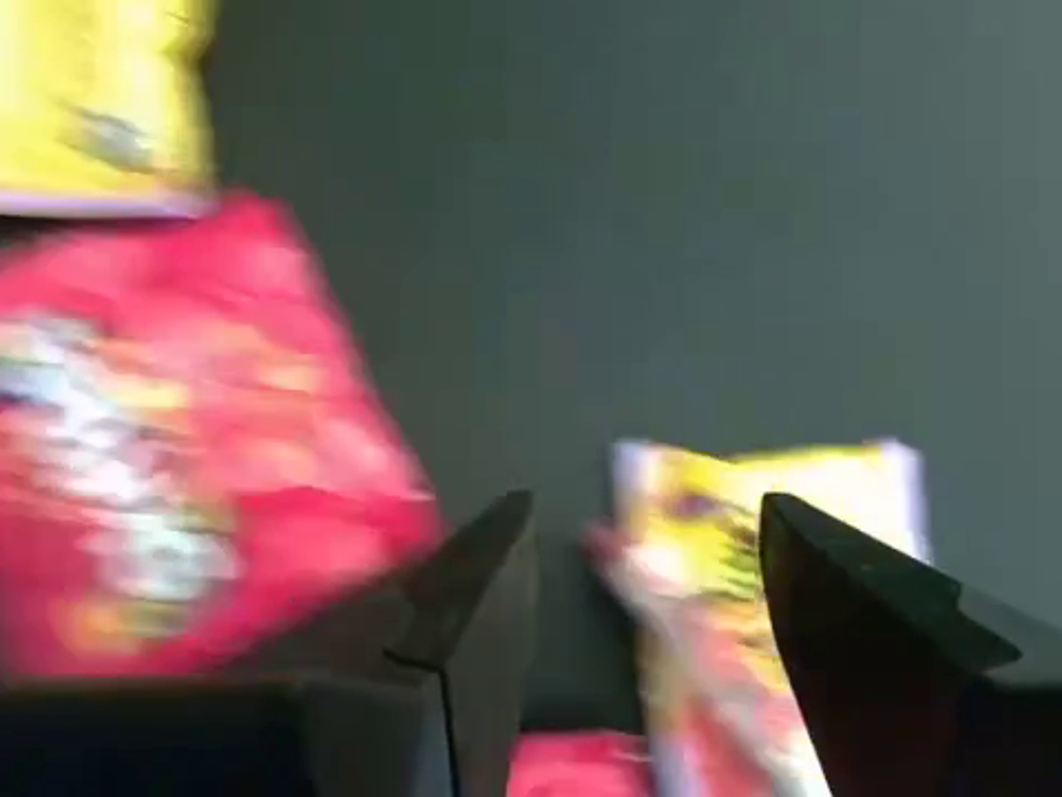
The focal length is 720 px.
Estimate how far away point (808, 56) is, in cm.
21.3
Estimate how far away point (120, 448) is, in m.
0.134
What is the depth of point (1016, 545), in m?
0.195
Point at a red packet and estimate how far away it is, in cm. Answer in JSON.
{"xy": [133, 463], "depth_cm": 13.4}
